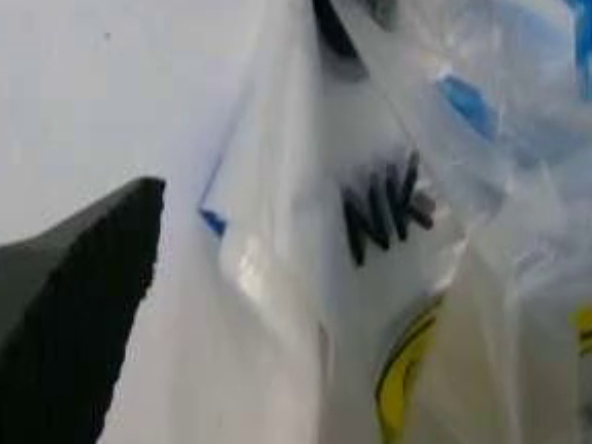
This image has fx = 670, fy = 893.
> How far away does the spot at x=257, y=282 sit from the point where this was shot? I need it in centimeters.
28.8
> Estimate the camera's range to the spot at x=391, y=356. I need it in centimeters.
39.0
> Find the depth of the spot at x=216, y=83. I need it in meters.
0.352
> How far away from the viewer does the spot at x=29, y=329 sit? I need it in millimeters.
89
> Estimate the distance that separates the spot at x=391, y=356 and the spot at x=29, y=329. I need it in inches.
12.5
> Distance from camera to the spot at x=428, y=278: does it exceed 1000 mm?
no
